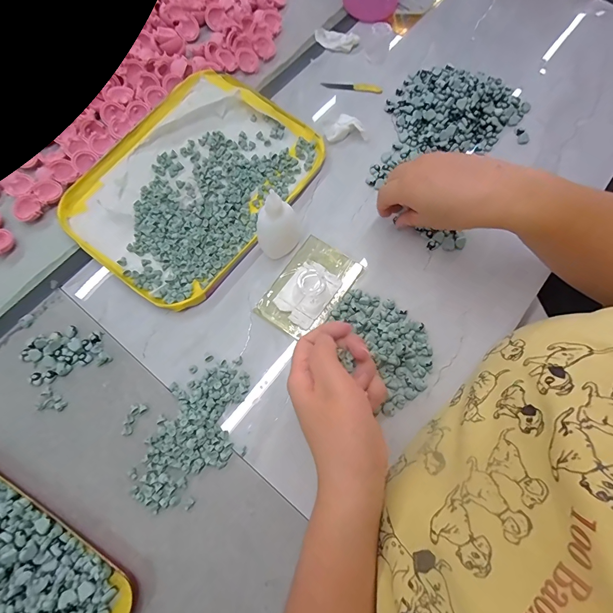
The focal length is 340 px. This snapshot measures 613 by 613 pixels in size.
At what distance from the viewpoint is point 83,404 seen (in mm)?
327

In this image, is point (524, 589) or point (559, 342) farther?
point (559, 342)

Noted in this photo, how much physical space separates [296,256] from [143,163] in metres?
0.216

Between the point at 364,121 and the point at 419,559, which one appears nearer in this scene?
the point at 419,559

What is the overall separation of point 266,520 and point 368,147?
41.9cm

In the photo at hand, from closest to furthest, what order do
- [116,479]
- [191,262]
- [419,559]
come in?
[419,559] < [116,479] < [191,262]

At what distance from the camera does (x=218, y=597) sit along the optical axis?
10.95 inches

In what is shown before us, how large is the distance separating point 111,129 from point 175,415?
35.2 centimetres

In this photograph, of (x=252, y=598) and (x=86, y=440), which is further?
(x=86, y=440)

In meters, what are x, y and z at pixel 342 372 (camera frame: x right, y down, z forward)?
(0.025, 0.045, 0.234)

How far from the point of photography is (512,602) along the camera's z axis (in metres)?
0.162

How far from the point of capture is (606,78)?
1.476 feet

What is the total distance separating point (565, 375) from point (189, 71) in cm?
52.3

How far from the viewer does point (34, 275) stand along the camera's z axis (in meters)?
0.370

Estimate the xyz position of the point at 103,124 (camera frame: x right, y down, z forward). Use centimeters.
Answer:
(-24.8, -22.2, 41.4)

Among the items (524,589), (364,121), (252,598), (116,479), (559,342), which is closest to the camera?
(524,589)

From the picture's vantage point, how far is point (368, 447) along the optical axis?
0.220 metres

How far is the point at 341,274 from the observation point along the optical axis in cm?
36.2

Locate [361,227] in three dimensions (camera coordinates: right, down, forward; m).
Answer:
(0.063, -0.090, 0.387)

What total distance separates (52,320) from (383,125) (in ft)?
1.452

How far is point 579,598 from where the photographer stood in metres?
0.148

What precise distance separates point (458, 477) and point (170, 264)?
0.321 metres

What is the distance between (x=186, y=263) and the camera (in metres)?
0.362
